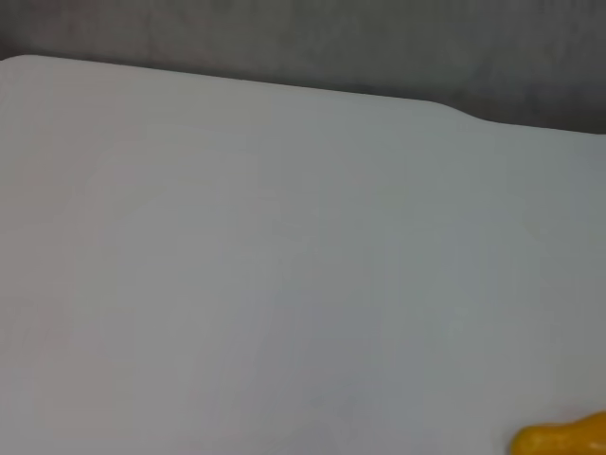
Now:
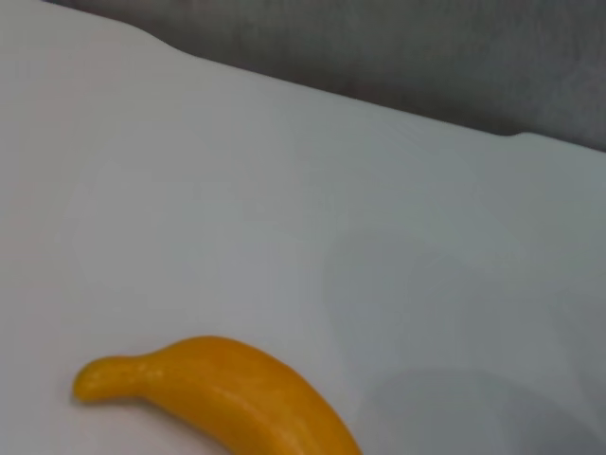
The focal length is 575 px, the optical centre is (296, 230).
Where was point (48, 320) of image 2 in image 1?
[463, 398]
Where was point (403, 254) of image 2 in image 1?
out of view
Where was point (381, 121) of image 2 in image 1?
out of view
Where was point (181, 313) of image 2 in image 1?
[564, 392]
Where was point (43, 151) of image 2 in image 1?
[411, 245]
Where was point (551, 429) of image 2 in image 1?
out of view
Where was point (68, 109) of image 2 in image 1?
[417, 204]
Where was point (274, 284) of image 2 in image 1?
out of view
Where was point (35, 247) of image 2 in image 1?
[433, 333]
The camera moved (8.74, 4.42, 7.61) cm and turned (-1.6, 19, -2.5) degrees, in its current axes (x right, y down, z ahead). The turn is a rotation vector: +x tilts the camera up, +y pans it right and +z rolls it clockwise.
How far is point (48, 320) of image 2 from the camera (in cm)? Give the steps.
Match in image 1: (463, 398)
Lens distortion: small
Corrected for the turn = (463, 398) rotated by (1.6, -19, 2.5) degrees = (261, 378)
Shift in x = 261 - 48 = 213 px
Pixels from centre = 261 - 296 = -35 px
Depth = (focal length * move right - pixels from centre * move ahead) / shift = (575 * 8.74 - (-35) * 7.61) / 213 = (5025.5 - (-266.35)) / 213 = 5291.85 / 213 = 24.8 cm
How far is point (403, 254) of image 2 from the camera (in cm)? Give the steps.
Match in image 1: out of view, so can't triangulate
Estimated depth ~ 37.5 cm
